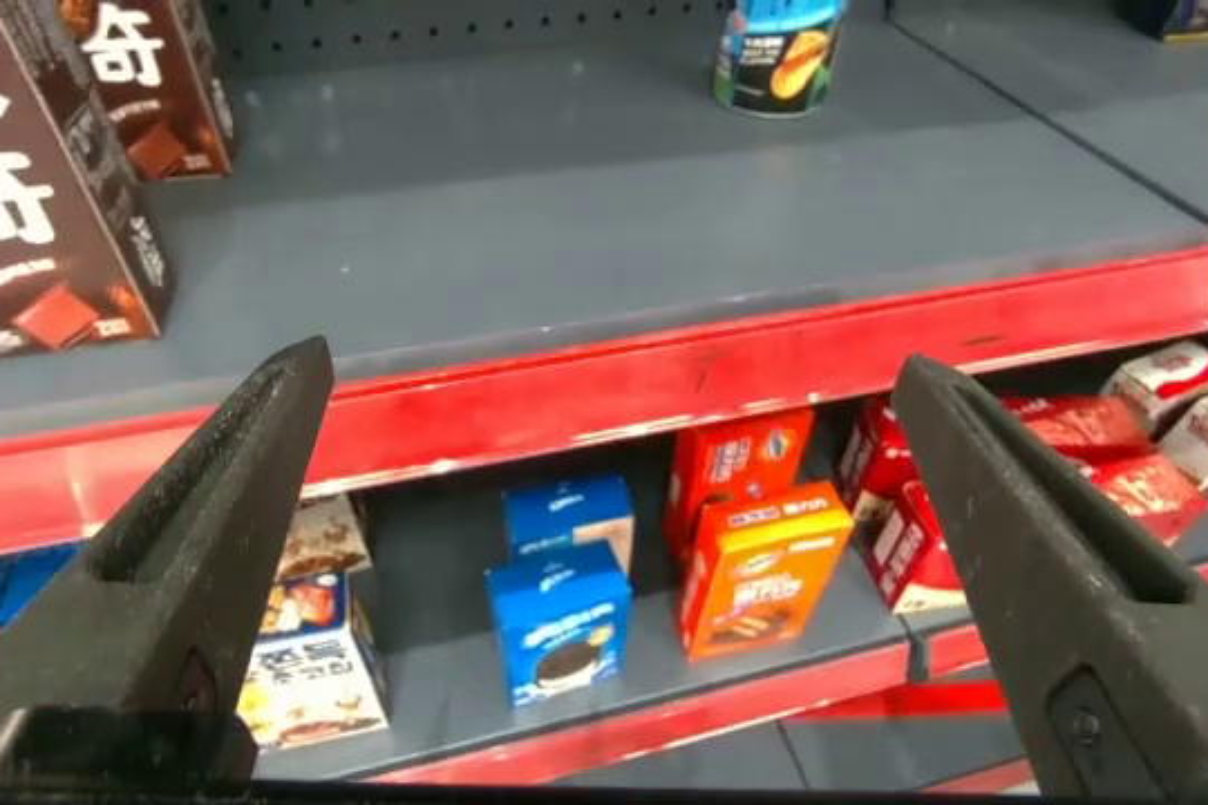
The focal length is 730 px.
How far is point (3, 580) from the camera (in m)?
0.51
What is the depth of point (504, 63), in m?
0.47
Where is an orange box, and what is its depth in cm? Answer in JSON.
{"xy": [770, 540], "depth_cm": 46.9}
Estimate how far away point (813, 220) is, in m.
0.34
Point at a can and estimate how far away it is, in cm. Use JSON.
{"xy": [781, 32], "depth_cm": 38.5}
